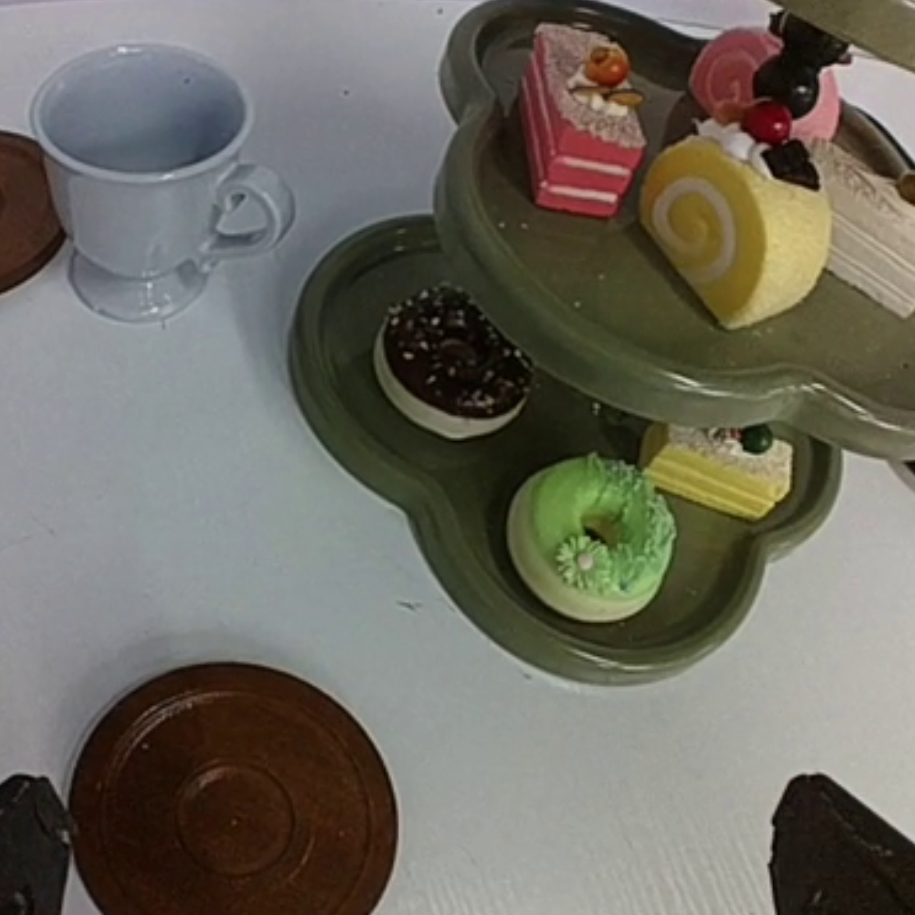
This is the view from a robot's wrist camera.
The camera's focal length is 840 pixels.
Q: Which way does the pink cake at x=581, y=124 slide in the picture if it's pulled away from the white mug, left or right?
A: right
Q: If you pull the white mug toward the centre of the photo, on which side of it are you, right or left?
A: right
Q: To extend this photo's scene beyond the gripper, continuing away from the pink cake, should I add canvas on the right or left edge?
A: left
